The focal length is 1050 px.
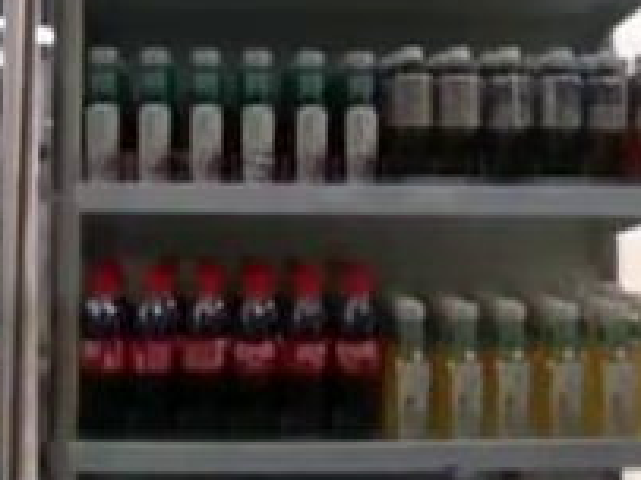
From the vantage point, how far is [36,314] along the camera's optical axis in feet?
4.27

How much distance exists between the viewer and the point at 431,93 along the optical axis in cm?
150.6

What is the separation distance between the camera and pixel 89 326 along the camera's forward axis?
4.646ft

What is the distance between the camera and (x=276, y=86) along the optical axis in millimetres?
1497

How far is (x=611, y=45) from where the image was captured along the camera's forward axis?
1.87 meters

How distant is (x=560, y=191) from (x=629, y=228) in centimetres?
31.7

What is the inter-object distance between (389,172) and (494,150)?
0.15 meters

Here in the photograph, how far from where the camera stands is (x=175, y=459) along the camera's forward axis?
1400 millimetres

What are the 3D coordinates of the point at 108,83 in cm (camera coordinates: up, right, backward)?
(21.8, -29.9, -145.4)

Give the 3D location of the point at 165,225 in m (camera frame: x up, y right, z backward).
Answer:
(0.023, -0.253, -1.684)

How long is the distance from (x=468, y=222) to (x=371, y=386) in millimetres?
435

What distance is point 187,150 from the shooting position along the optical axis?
4.832 feet

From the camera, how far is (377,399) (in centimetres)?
149.0

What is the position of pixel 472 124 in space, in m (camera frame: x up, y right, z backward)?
(0.161, 0.209, -1.511)

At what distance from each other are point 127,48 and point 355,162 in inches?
18.28

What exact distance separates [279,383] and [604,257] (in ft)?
2.24

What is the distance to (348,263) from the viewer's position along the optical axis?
1662 millimetres

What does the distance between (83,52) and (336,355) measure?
553 millimetres
